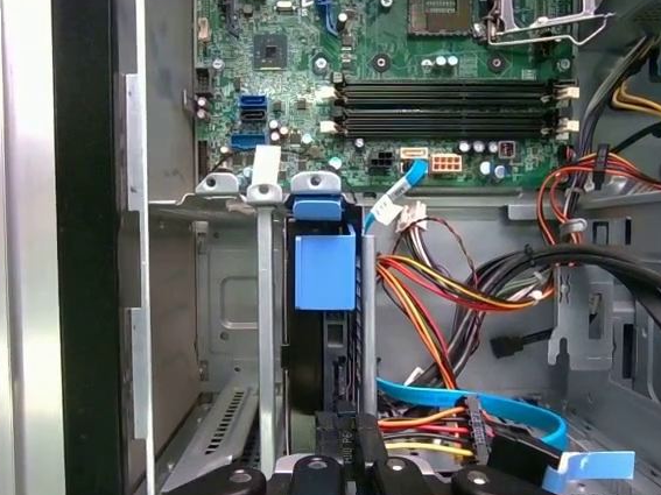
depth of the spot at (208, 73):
29 cm
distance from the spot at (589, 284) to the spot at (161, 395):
24 cm
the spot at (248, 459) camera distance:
21 cm
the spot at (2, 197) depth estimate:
32 cm
